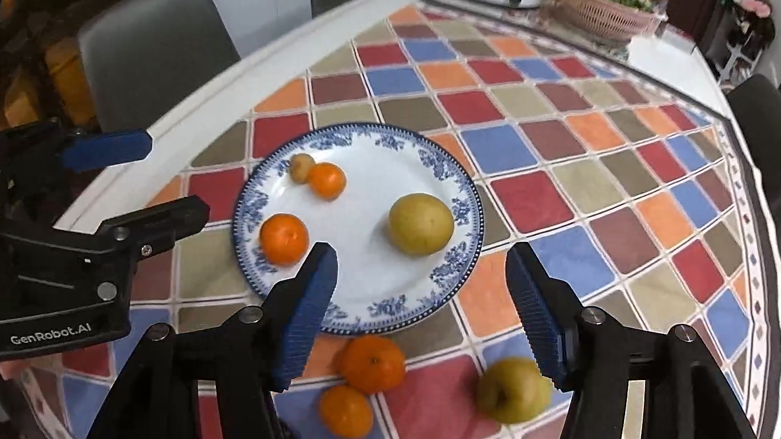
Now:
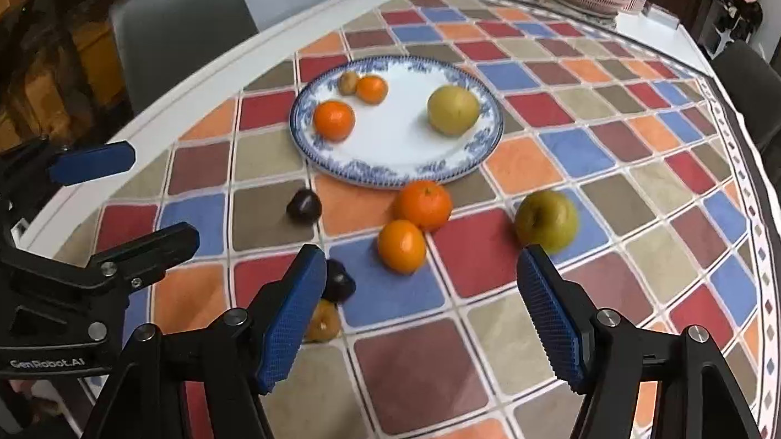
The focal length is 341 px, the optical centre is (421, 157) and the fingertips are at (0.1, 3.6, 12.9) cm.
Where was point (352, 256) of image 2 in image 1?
[295, 409]
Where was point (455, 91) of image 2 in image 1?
[423, 204]
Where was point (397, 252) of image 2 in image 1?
[339, 425]
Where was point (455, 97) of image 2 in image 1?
[423, 213]
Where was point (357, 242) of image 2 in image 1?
[299, 392]
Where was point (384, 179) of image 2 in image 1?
[331, 323]
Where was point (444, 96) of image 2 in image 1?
[409, 212]
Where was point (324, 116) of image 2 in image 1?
[270, 233]
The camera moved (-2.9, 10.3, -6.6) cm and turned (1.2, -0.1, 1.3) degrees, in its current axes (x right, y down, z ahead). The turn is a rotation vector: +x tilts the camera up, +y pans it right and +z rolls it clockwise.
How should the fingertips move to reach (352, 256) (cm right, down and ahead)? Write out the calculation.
In image 1: (295, 409)
Lens distortion: too large to triangulate
Depth: about 23.5 cm
Right of the camera: about -5.0 cm
Down from the camera: about 7.2 cm
From the fingertips = (right, down, depth) - fingertips = (-5.0, 7.2, 23.5) - (0.1, 3.6, 12.9) = (-5.1, 3.6, 10.6) cm
Between the fingers? no
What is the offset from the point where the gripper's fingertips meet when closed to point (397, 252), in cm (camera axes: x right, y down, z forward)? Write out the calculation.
In image 1: (339, 425)
Lens distortion: too large to triangulate
Depth: about 21.5 cm
Right of the camera = (x - centre x) * depth / focal length = (397 - 421) * 21.5 / 341 = -1.5 cm
Down from the camera = (y - centre y) * depth / focal length = (252 - 157) * 21.5 / 341 = 6.0 cm
From the fingertips = (right, down, depth) - fingertips = (-1.5, 6.0, 21.5) - (0.1, 3.6, 12.9) = (-1.6, 2.4, 8.6) cm
Between the fingers? no
